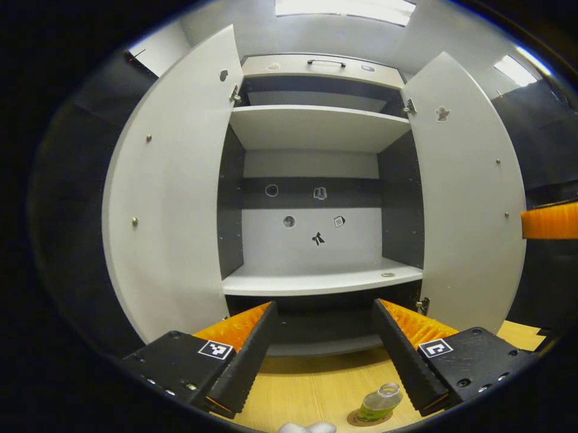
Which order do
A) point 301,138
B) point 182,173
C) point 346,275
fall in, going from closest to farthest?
point 182,173 → point 346,275 → point 301,138

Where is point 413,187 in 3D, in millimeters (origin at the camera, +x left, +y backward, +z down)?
(-326, -426, -89)

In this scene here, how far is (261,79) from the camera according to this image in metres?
0.415

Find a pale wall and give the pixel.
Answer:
[326, 33]

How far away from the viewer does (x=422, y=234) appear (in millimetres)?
390

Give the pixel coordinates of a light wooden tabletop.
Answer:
[313, 385]

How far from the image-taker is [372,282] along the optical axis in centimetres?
36.8

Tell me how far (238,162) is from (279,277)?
15.71 inches

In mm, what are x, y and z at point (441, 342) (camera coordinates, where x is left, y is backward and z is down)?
(-70, -52, 72)

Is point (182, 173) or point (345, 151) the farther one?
point (345, 151)

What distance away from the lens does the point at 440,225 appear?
321mm

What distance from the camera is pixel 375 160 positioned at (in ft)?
2.144

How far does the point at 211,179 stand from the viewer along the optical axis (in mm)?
339

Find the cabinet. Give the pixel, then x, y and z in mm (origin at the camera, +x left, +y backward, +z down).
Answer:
[320, 180], at (-106, -646, -141)

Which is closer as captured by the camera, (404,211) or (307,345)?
(307,345)

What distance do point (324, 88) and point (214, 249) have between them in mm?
572

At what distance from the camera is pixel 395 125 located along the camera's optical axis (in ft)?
1.351

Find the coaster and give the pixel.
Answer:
[353,419]

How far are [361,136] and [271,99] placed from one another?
1.084 ft

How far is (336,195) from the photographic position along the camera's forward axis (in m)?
0.643

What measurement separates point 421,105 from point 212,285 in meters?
0.661
